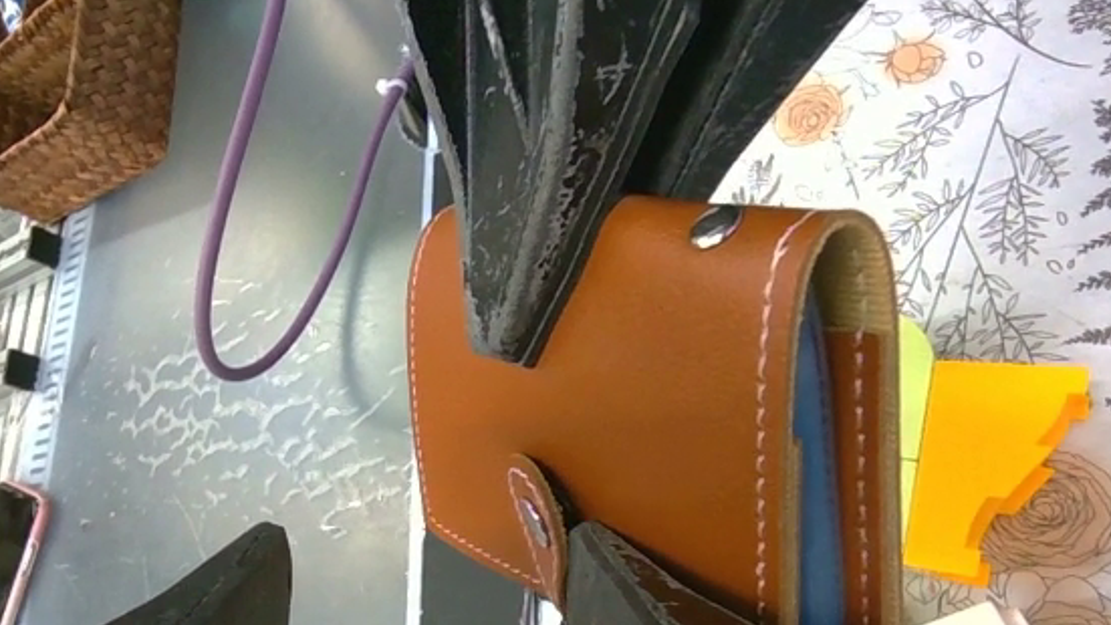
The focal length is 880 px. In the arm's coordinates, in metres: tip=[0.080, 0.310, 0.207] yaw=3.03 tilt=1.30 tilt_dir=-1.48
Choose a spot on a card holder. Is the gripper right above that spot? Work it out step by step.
Card holder: pixel (692, 428)
Where the gripper would land: (485, 553)
Offset right in the image ~ 0.053 m
Offset up in the image ~ 0.003 m
Image right, in the arm's axes = (cos(yaw), sin(yaw)) = (cos(3.03), sin(3.03)) = (-0.994, 0.111)
Image up, in the arm's axes = (-sin(yaw), cos(yaw)) = (-0.111, -0.994)
Move = offset right * image right + offset up * image up = 0.053 * (-0.994, 0.111) + 0.003 * (-0.111, -0.994) = (-0.053, 0.003) m
Goal = tip + move = (0.080, 0.310) + (-0.053, 0.003) = (0.027, 0.313) m
Distance to move = sqrt((-0.053)**2 + 0.003**2) = 0.053 m
Lined up (within 0.02 m)? 0.053 >= 0.02, so no
